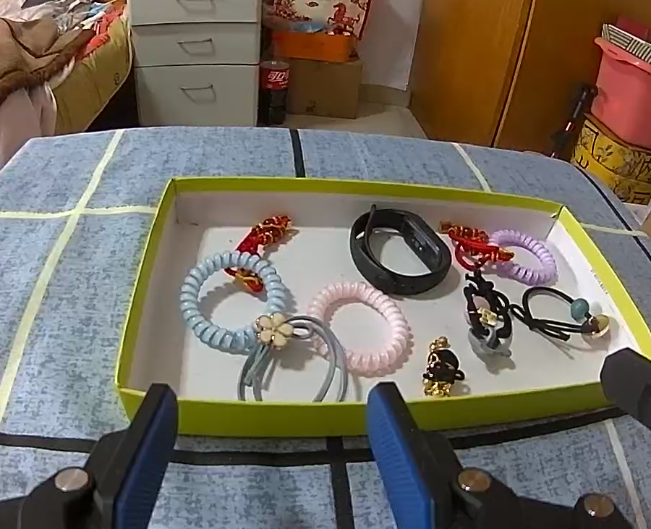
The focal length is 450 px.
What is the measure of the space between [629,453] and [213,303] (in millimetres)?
245

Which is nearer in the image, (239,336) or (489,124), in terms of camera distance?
(239,336)

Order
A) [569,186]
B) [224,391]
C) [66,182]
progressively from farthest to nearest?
[569,186]
[66,182]
[224,391]

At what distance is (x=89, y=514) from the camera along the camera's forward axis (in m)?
0.063

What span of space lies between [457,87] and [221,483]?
4.451ft

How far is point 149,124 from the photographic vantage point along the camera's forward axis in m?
1.299

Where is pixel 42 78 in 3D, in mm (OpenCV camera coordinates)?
(-575, -399, 730)

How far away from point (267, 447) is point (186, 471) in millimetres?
35

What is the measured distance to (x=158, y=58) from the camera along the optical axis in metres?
1.153

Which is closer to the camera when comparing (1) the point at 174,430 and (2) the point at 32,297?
(1) the point at 174,430

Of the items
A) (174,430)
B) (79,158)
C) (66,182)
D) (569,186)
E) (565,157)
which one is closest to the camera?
(174,430)

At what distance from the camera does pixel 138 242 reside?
0.252 metres

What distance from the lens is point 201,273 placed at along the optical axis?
219 mm

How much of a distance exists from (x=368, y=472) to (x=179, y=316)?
0.393 feet

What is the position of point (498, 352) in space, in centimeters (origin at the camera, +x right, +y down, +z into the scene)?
(9.5, 4.7, 22.6)

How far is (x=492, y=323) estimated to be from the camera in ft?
0.740

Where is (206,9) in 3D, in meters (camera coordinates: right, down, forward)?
(-0.313, -0.722, 1.072)

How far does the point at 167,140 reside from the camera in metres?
0.350

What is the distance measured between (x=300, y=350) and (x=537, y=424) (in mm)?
128

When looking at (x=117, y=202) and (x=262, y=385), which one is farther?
(x=117, y=202)

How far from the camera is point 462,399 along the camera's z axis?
0.165 m

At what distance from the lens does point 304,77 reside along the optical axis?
1.494 m

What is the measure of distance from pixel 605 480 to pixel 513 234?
180mm
